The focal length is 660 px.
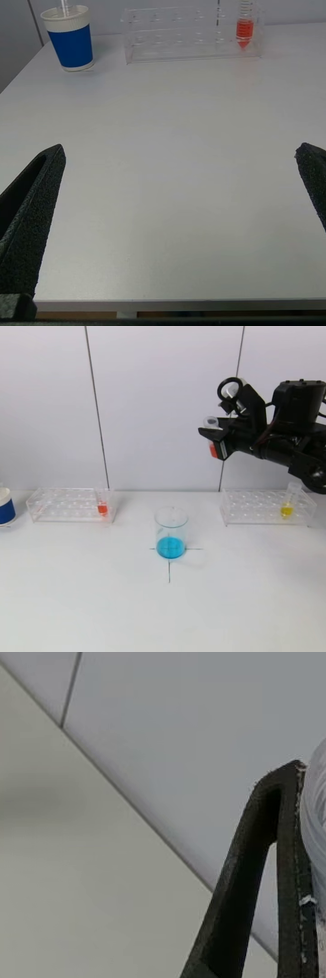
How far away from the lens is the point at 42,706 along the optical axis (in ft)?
1.842

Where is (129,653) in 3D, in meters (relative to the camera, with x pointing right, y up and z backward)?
(-0.020, 0.110, -0.464)

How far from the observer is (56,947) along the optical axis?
1.364 ft

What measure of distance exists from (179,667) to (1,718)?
0.167 meters

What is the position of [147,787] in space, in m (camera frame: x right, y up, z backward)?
(-0.009, 0.020, -0.498)

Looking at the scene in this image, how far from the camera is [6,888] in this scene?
436 millimetres

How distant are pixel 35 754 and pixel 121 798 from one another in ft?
0.228

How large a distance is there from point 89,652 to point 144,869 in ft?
0.527

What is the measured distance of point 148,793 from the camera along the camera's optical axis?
500 mm

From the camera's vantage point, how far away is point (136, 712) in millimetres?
480

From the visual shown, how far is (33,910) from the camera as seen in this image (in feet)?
1.413

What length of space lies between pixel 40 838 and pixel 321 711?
0.691 ft

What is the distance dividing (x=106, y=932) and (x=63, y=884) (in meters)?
0.043

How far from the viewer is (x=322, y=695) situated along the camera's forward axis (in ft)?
1.171

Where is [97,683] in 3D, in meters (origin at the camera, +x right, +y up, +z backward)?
(-0.044, 0.095, -0.501)

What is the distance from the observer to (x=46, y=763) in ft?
1.701

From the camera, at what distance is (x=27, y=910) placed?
1.408 ft

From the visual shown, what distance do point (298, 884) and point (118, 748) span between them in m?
0.418

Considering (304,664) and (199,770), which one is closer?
(304,664)
